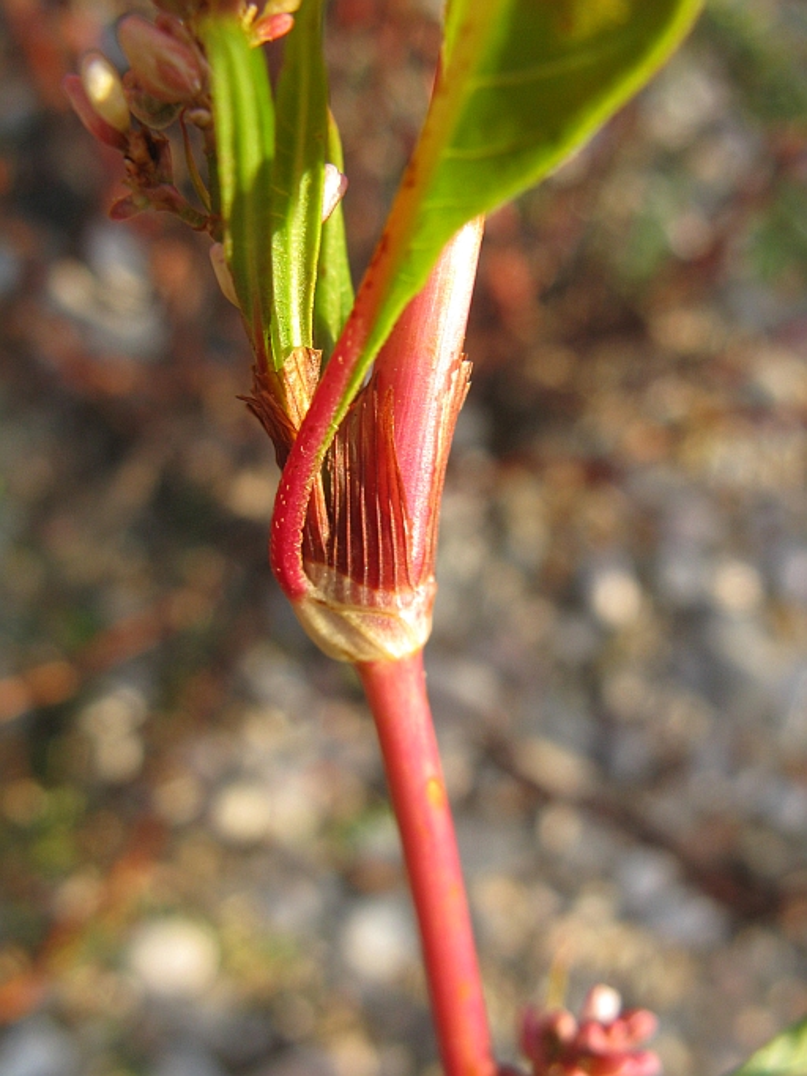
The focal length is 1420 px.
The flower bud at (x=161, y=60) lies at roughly 5.1 cm from the camera.
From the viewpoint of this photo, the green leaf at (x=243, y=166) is 5.1 cm away.
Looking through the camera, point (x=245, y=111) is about 5.0 cm away.
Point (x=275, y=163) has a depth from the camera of 5.2 cm.
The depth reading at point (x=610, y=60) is 4.3 cm.
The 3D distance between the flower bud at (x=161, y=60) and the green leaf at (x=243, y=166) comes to 0.5 cm.
